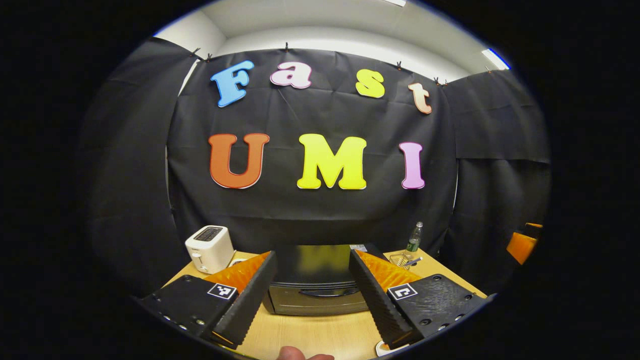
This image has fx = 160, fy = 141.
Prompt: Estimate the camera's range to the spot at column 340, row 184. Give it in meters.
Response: Approximately 0.751 meters.

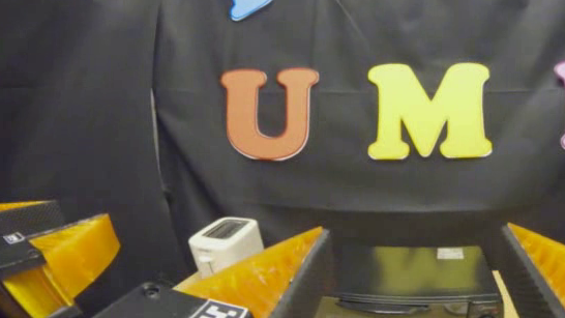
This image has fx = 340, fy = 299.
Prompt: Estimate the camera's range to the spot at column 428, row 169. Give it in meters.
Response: Approximately 0.859 meters.

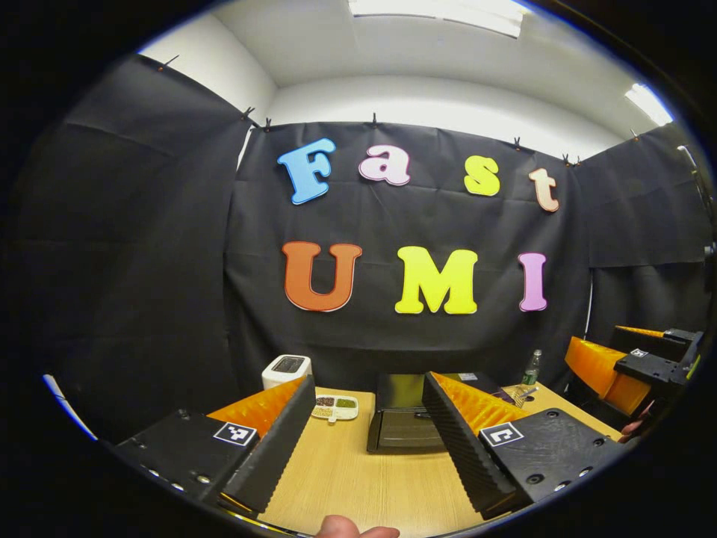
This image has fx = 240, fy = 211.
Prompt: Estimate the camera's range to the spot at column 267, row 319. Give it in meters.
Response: Approximately 0.856 meters.

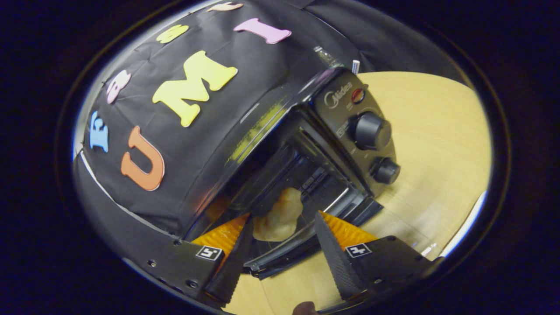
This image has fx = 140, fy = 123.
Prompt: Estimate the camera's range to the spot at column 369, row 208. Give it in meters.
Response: Approximately 0.162 meters.

